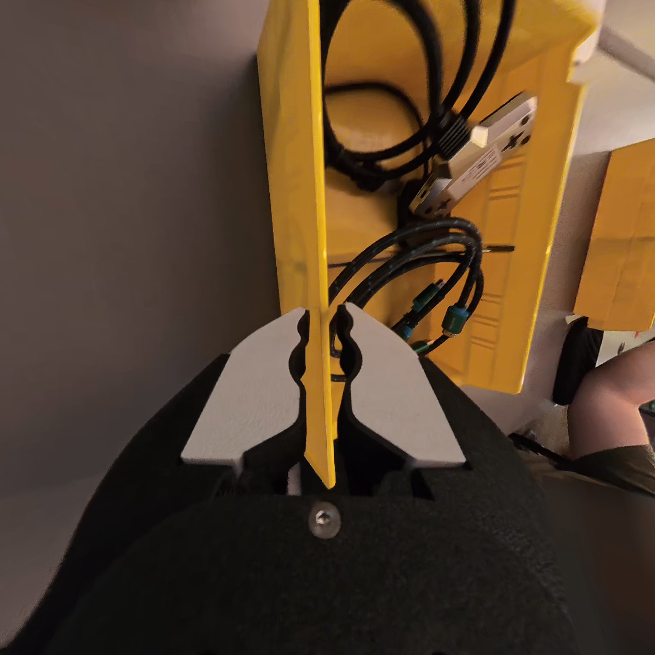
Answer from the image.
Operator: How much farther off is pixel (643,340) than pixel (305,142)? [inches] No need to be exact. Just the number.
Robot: 30
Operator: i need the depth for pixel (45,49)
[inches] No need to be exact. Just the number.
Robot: 5
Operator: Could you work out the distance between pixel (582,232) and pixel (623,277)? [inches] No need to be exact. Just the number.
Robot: 4
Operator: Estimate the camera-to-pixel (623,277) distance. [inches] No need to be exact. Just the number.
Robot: 17
